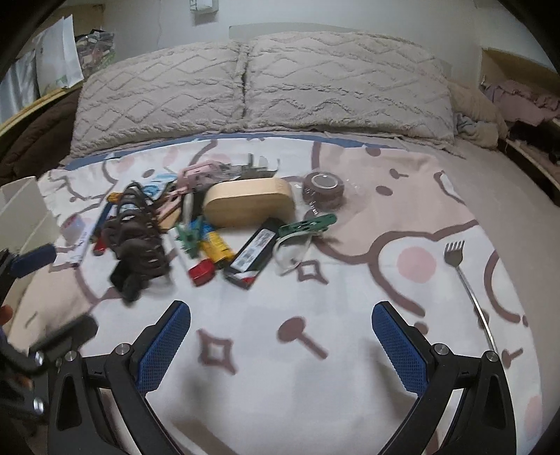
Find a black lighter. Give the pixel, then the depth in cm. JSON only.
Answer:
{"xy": [253, 251], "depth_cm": 17.9}

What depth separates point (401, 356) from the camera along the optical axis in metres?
0.071

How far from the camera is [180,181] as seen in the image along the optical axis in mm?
227

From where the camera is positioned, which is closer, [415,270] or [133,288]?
[133,288]

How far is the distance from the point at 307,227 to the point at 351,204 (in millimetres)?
81

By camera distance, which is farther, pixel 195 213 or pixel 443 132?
pixel 443 132

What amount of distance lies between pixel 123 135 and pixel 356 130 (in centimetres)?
64.7

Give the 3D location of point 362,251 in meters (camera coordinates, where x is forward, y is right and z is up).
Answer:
(0.190, 0.074, -0.010)

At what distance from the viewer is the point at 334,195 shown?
0.220m

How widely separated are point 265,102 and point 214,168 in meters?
0.374

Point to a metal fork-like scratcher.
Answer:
(469, 287)

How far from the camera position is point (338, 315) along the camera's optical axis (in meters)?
0.145

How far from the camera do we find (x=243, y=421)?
9.2 cm

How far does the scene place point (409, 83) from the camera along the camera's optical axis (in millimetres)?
421

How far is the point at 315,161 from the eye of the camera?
0.286 m

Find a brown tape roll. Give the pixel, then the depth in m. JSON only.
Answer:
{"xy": [323, 186], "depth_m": 0.223}

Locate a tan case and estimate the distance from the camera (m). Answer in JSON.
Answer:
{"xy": [249, 202], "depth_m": 0.193}

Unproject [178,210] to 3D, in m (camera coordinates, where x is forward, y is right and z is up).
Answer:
(0.219, -0.114, 0.034)

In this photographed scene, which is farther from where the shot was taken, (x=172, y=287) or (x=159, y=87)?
(x=159, y=87)

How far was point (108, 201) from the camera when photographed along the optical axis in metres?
0.250

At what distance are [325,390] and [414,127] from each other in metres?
0.626
